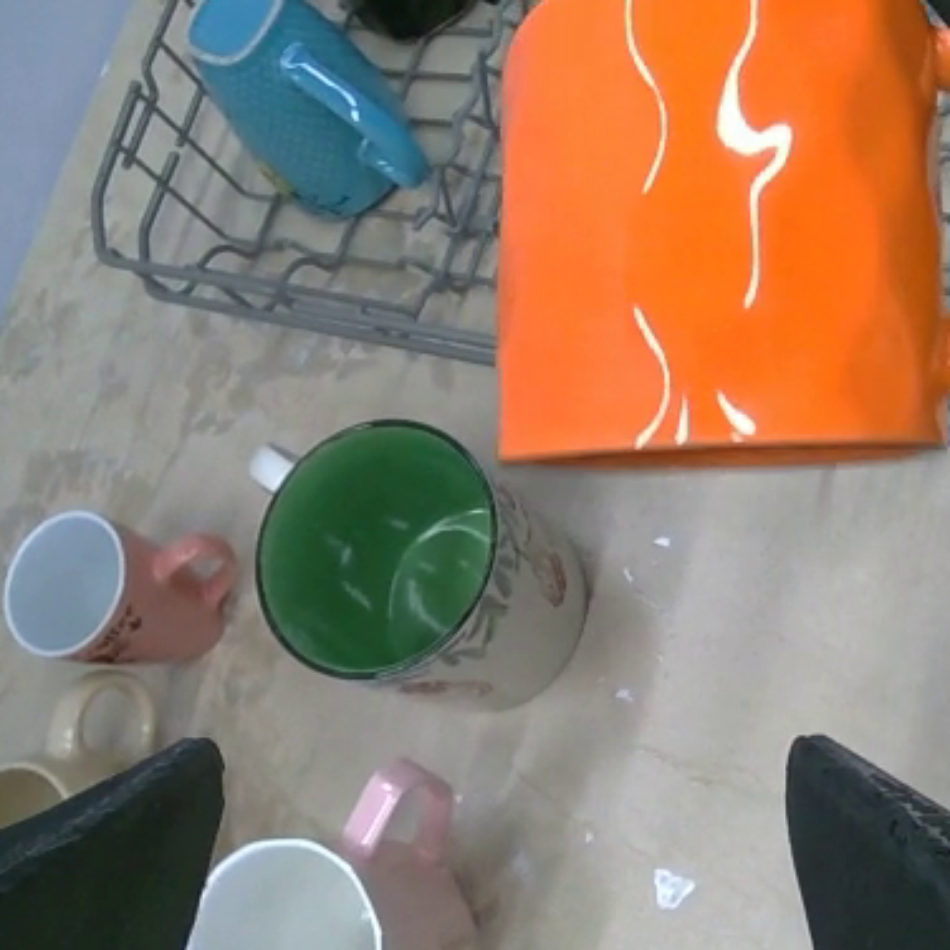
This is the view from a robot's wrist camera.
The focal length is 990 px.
To put the orange mug at <721, 251> at the cream mug at <29, 787>, which way in the frame must it move? Choose up or down.
A: down B: up
A
Given that the cream mug at <29, 787> won't move, must the orange mug at <721, 251> go left or right to reach it?
A: left B: right
A
To reach the orange mug at <721, 251> in this image, which way should the pink mug at <97, 592> go vertically?
A: down B: up
B
If the robot picked up the orange mug at <721, 251>, would it need to carry it left or right to reach the pink mug at <97, 592>?
A: right B: left
B
To end up at the orange mug at <721, 251>, does the pink mug at <97, 592> have to move farther from the camera or closer to it?
A: closer B: farther
A
